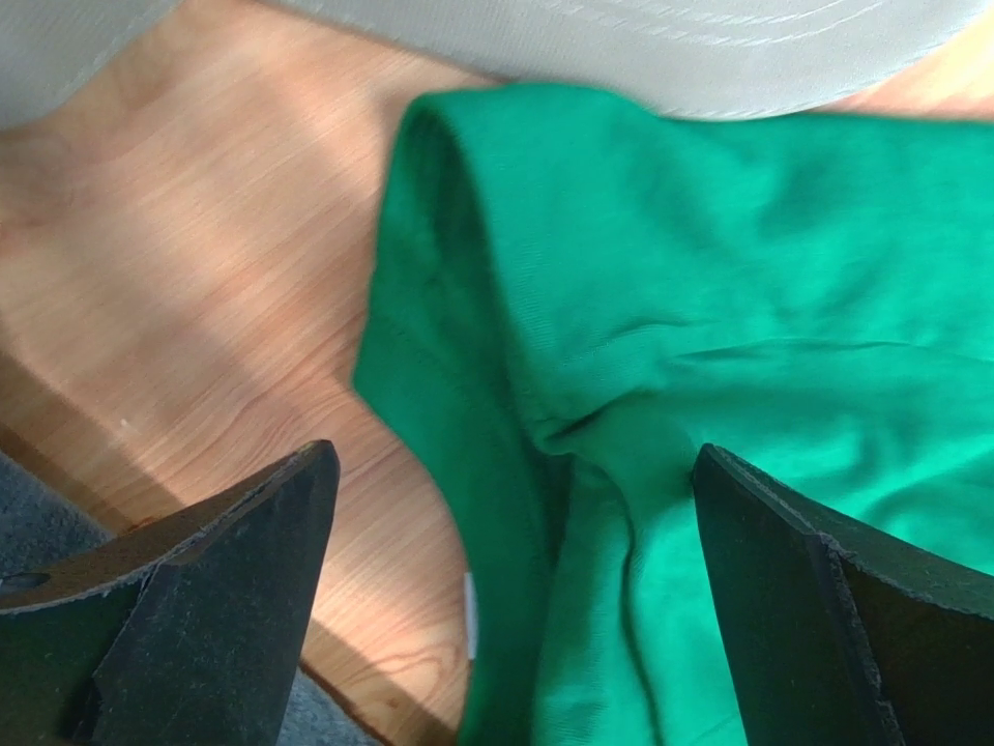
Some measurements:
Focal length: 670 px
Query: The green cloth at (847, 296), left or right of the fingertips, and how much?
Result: Right by 87 millimeters
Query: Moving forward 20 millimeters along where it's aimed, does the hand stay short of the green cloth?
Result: Yes
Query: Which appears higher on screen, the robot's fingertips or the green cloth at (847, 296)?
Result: The green cloth at (847, 296)
